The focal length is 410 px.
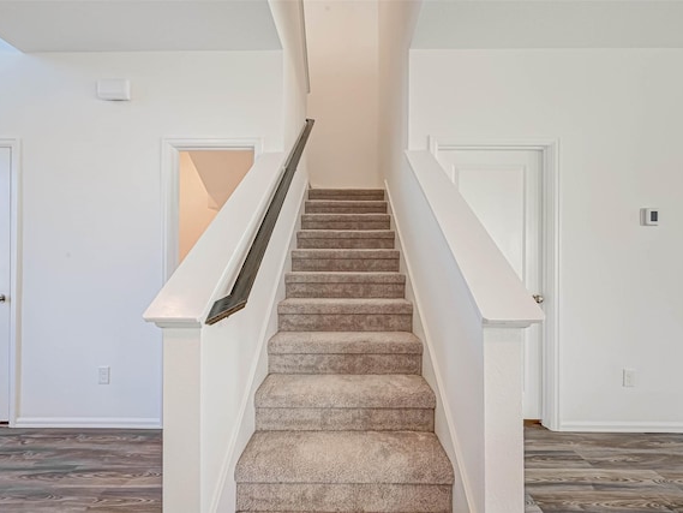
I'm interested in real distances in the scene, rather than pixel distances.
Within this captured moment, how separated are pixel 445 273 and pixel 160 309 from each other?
113 centimetres

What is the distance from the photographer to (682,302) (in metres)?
2.75

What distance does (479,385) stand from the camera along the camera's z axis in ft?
4.43

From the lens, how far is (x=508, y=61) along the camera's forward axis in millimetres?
2782

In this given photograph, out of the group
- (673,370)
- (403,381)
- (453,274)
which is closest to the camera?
(453,274)

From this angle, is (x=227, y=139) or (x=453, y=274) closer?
(x=453, y=274)

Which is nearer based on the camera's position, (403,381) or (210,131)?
(403,381)

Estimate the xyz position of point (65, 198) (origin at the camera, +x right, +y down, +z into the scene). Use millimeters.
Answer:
(-1925, -402, 2879)

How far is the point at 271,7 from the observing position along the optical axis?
2.43 metres

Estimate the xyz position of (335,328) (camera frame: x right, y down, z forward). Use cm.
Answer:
(-4, 42, 241)

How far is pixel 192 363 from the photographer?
1283 mm

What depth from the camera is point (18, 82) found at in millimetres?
2882

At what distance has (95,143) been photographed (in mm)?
2885

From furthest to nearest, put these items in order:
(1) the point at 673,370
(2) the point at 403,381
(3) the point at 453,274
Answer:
(1) the point at 673,370, (2) the point at 403,381, (3) the point at 453,274

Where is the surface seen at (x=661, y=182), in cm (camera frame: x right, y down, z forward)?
(215, -50, 277)

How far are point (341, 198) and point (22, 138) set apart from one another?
258cm

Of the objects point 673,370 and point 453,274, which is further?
point 673,370

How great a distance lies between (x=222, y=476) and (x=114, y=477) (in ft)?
3.55

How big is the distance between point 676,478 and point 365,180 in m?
4.03

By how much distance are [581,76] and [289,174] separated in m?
2.08

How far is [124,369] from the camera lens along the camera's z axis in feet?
9.35

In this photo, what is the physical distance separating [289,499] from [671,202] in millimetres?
2981

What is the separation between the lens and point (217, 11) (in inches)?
94.1
